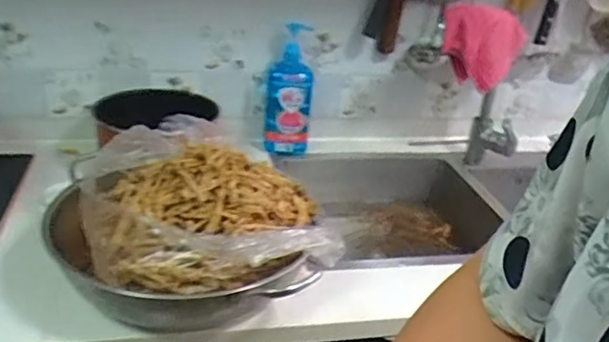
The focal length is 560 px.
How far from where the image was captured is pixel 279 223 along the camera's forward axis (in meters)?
0.76

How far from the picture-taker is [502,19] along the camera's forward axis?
3.741 feet

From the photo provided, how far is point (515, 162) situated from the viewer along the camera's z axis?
3.990 feet

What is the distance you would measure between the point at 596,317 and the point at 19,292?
0.72 m

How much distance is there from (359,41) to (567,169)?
0.95 m

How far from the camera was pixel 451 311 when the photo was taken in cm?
38.1

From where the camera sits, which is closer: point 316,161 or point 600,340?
point 600,340

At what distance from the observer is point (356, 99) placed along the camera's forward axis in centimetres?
124.5

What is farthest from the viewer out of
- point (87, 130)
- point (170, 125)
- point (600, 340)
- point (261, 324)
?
point (87, 130)

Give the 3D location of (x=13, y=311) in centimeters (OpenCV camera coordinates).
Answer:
(-37.9, 18.3, 73.5)

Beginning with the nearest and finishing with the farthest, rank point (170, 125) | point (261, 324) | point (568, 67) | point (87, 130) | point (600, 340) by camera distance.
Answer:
1. point (600, 340)
2. point (261, 324)
3. point (170, 125)
4. point (87, 130)
5. point (568, 67)

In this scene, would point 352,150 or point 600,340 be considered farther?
point 352,150

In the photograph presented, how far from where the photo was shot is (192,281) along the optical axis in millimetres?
675

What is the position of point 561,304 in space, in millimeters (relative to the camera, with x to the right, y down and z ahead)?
(115, 60, 252)

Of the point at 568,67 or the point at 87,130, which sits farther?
the point at 568,67

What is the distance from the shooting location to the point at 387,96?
126.7 centimetres

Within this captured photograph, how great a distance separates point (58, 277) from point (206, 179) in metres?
0.25

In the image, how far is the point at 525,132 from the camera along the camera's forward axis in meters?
1.38

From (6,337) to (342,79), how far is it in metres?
0.79

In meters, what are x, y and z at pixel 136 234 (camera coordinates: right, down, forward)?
(-0.208, 0.078, 0.698)

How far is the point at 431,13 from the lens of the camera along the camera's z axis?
3.912 feet

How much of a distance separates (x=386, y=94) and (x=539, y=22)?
0.36 metres

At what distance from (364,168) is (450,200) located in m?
0.21
